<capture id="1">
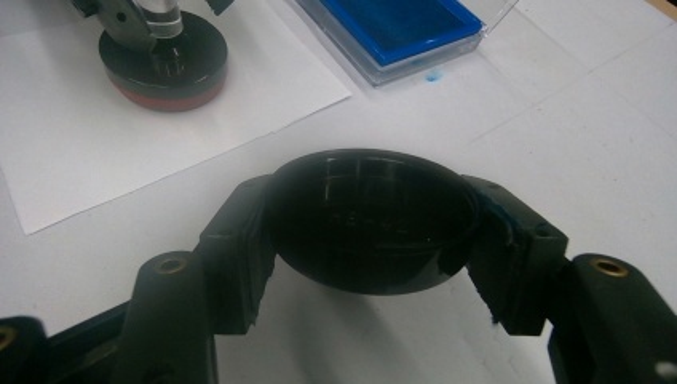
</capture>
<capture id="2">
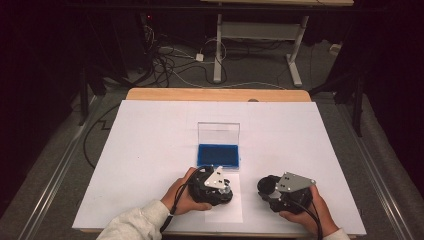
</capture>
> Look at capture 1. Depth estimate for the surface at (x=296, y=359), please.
11.6 cm
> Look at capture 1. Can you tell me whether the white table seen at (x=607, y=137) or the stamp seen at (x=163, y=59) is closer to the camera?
The stamp
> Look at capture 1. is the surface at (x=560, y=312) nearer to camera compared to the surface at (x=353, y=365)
Yes
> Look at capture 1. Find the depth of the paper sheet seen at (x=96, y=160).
13.8 cm
